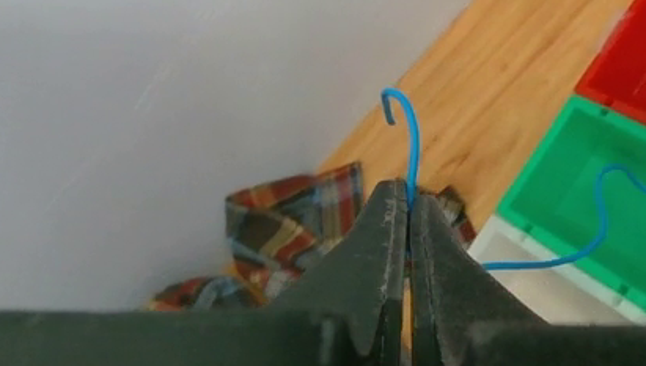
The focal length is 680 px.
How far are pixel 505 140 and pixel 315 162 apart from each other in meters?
0.229

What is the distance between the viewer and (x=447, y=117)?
2.329 ft

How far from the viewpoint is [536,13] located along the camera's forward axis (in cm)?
68.4

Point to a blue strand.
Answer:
(602,206)

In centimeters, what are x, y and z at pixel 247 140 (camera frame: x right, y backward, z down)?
(-7.6, -71.9, -4.5)

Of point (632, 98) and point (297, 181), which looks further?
point (297, 181)

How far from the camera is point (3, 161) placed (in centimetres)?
60.9

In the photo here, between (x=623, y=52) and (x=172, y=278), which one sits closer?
(x=623, y=52)

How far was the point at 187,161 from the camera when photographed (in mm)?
702

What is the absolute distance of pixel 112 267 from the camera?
2.432 ft

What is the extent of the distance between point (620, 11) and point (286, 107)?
13.85 inches

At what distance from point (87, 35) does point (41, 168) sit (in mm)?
134

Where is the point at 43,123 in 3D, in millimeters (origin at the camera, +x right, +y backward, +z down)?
(-233, -603, -52)

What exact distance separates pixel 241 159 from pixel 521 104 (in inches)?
11.65

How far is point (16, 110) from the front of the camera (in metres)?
0.585

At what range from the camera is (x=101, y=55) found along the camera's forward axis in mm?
587

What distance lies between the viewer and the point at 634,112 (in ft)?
1.658

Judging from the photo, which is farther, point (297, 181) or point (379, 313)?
point (297, 181)
